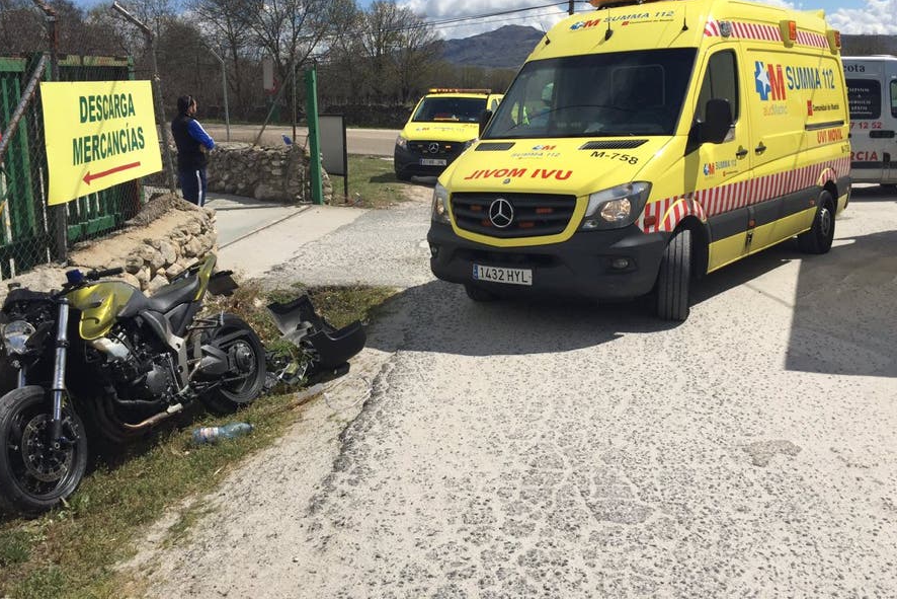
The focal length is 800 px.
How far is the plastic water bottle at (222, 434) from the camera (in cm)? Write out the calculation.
Opposite edges: (192, 437), (252, 429)
Actual size: about 34.5 cm
Size in the image = sqrt((252 - 192)^2 + (437 - 429)^2) = 61 px
Depth = focal length * actual size / size in the image = 800 * 34.5 / 61 = 452.5 cm
